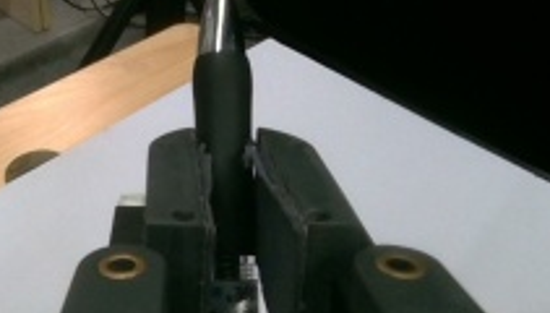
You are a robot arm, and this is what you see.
The camera depth at the black pen at (222,113) is 0.094 meters.
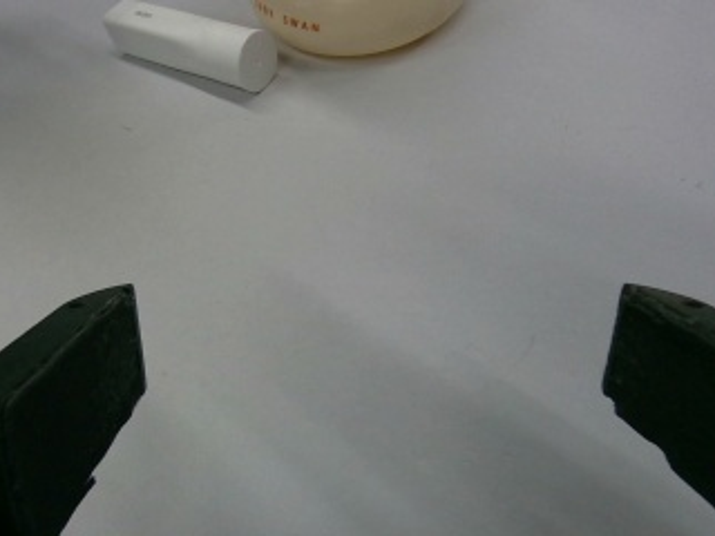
The camera depth at the cylinder at (191,43) is 0.201 meters.
